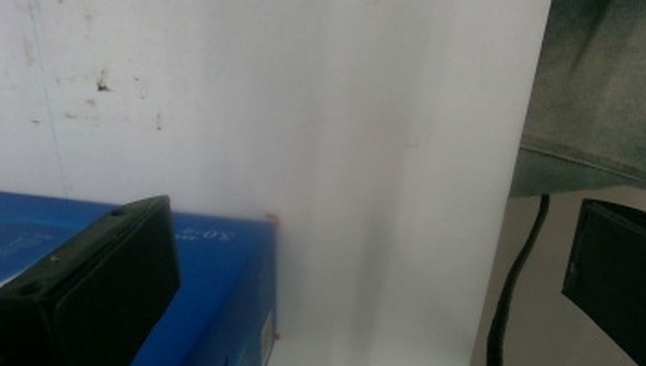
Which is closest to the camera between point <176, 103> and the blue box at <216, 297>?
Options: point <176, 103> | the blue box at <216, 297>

the blue box at <216, 297>

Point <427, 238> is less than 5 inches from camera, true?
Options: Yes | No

No

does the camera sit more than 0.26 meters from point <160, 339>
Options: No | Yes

No

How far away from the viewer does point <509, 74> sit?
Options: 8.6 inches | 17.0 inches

8.6 inches

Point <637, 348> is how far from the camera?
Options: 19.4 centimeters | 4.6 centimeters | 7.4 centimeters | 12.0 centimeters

7.4 centimeters

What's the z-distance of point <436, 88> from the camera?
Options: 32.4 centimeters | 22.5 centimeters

22.5 centimeters

